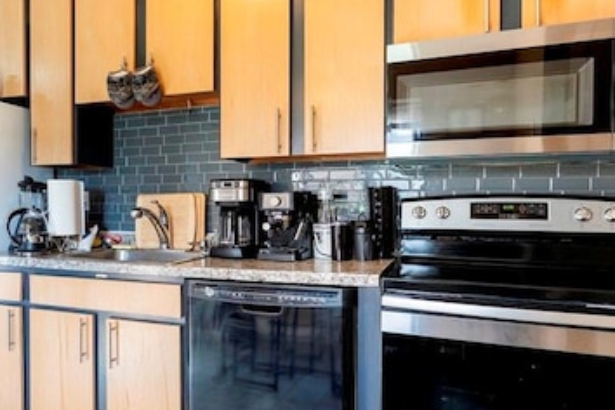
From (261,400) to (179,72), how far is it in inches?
59.5

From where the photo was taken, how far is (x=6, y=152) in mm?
2495

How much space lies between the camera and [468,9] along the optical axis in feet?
6.78

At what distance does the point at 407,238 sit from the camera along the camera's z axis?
88.1 inches

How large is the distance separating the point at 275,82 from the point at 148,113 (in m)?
0.88

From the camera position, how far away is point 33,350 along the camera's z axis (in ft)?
7.15

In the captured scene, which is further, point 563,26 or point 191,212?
point 191,212

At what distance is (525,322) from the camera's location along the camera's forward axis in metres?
1.65

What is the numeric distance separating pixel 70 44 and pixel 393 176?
5.87 feet

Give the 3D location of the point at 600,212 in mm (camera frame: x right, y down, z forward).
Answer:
(1046, 31, 2111)

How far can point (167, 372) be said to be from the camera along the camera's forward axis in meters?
1.99

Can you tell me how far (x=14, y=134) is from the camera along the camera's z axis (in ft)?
8.37

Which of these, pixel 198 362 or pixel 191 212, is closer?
pixel 198 362

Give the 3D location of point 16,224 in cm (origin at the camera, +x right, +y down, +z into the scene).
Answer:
(-162, 11, 257)

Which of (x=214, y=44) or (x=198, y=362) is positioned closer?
(x=198, y=362)

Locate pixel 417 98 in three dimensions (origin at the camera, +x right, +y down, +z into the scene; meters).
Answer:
(0.40, -0.41, 2.06)

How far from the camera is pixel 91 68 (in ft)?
8.15

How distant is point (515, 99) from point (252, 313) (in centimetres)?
122

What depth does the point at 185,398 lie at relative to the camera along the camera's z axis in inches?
77.9

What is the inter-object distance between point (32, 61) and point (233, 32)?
121 cm

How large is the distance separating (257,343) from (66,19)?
1.96m
